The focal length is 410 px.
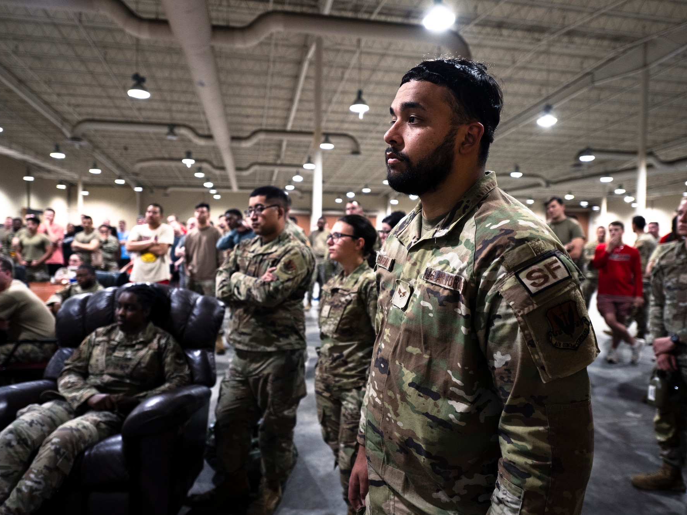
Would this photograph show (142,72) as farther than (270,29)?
Yes

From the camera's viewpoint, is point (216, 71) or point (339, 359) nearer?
point (339, 359)

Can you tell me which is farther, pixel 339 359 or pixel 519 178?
pixel 519 178

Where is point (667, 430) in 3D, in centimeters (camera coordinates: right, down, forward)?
(206, 110, 258)

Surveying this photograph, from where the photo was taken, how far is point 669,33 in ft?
22.7

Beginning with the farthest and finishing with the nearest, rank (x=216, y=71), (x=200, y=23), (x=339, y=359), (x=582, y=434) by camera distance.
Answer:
(x=216, y=71) → (x=200, y=23) → (x=339, y=359) → (x=582, y=434)

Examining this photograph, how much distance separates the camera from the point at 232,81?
9.42 meters

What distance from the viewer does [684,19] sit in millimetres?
6570

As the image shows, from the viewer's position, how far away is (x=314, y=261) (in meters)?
2.56

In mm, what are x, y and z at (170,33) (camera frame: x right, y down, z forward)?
(-2428, -3147, 5810)

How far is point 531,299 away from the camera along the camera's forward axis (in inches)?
29.9

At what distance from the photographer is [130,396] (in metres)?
2.41

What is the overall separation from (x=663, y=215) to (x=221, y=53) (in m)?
24.1

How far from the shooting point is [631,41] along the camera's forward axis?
7290mm

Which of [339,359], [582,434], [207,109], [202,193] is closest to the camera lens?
[582,434]

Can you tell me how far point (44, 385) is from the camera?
2.46 meters

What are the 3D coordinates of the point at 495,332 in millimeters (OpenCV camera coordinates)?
(302, 149, 809)

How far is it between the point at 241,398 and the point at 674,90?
39.5ft

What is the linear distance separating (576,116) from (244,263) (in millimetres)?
12200

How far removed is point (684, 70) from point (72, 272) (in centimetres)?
1174

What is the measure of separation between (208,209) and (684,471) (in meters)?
5.19

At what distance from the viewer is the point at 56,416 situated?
2.21m

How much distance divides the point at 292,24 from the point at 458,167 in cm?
564
